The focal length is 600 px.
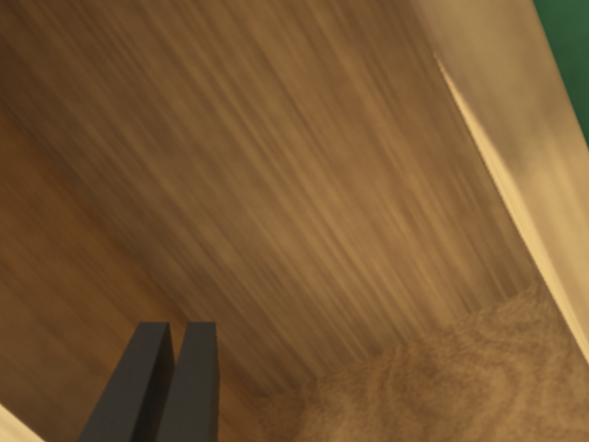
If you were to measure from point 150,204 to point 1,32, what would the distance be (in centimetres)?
3.8

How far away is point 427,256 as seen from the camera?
0.119 metres

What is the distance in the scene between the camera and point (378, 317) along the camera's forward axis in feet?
0.418

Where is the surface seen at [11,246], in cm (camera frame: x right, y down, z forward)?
(-4.3, 0.4, 9.1)

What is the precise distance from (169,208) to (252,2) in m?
0.041

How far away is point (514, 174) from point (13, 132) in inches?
3.30

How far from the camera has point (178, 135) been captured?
0.350 feet

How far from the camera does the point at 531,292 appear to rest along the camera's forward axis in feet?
0.397

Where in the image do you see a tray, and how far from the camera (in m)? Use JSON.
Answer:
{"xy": [292, 218], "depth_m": 0.115}

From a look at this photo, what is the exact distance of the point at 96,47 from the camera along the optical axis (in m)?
0.099

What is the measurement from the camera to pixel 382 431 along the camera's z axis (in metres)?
0.115

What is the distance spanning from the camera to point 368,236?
0.117 meters

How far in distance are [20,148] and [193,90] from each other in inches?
1.24

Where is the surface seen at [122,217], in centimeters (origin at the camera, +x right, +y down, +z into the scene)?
(-3.3, -0.1, 11.6)

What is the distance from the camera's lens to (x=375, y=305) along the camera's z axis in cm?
12.6

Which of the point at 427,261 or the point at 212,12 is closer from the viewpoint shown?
the point at 212,12
